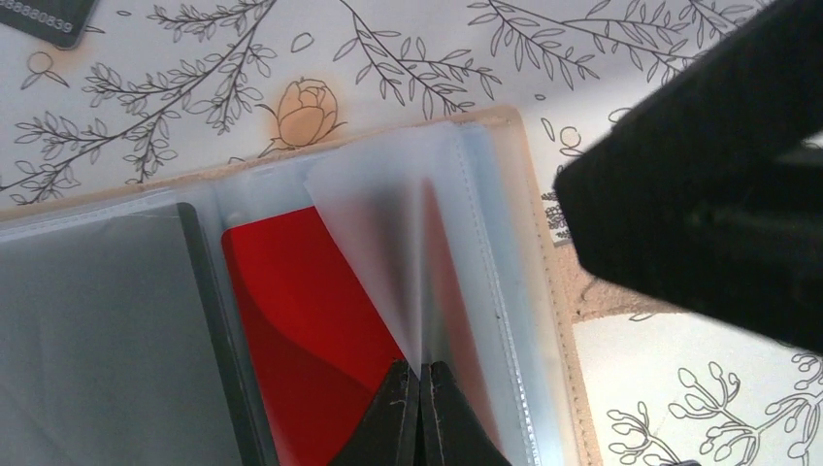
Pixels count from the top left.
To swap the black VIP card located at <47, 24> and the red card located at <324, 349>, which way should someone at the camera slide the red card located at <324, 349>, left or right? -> left
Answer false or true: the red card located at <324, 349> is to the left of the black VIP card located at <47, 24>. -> false
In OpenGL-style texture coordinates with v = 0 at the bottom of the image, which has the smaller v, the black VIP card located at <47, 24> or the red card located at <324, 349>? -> the red card
